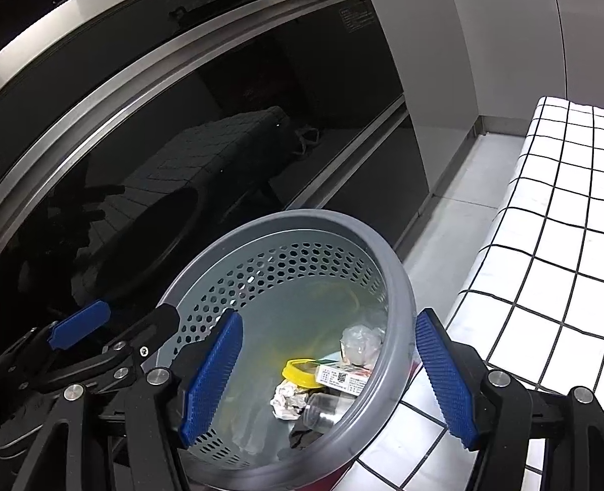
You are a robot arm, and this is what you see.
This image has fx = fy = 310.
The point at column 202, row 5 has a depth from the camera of 287 mm.
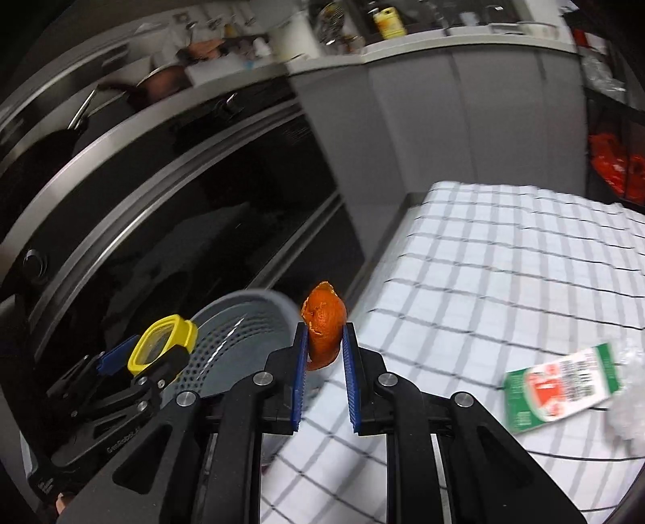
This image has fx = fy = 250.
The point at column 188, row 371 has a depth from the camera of 351 mm.
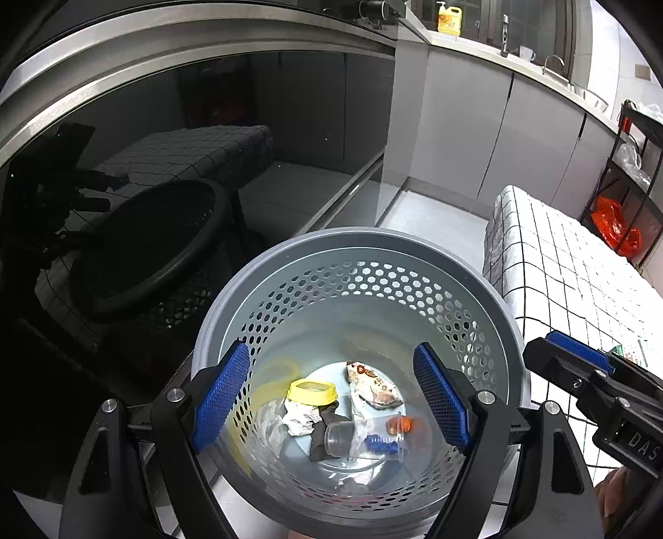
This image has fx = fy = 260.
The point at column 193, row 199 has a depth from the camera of 186 mm.
